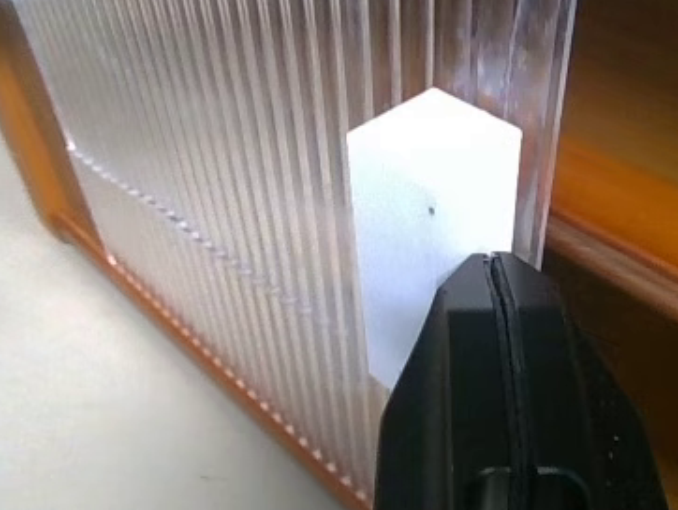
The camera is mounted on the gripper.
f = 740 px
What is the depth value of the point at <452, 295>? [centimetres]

9.4 cm.

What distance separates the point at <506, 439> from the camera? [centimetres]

7.1 cm.

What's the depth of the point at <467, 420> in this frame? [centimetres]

7.3 cm.

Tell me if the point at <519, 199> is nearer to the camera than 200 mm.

Yes.

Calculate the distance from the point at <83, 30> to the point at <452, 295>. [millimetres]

163 mm.

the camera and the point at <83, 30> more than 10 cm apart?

Yes.

